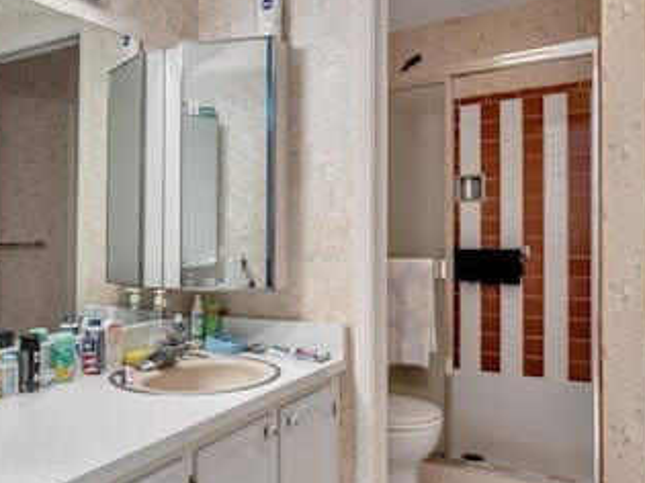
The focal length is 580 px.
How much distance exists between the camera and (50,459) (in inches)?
37.1

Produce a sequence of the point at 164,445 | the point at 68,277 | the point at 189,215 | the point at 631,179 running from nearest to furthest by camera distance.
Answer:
1. the point at 164,445
2. the point at 68,277
3. the point at 189,215
4. the point at 631,179

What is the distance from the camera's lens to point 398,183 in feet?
10.8

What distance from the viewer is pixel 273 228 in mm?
1884

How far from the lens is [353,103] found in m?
1.84

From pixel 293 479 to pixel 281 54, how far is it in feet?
4.26

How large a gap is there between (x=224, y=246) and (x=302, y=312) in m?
0.34

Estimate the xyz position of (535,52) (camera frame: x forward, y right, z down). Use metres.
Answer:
(2.98, 1.00, -0.92)

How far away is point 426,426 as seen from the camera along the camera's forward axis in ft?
7.97

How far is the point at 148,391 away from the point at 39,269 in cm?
47

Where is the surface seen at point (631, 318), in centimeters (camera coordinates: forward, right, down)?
(240, 116, 29)

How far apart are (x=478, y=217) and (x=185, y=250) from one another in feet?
6.81

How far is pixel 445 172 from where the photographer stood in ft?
10.4

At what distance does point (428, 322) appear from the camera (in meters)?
2.89

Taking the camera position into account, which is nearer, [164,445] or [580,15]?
[164,445]

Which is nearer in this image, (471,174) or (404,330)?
(404,330)

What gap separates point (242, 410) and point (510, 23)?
9.38 ft

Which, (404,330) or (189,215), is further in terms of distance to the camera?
(404,330)

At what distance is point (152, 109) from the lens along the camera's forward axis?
1906 mm

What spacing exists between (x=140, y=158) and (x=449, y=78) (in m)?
1.97

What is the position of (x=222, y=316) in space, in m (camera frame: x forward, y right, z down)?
(2.05, -0.37, 0.27)

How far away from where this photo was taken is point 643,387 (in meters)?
2.38

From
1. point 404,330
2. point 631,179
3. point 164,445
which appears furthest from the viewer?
point 404,330
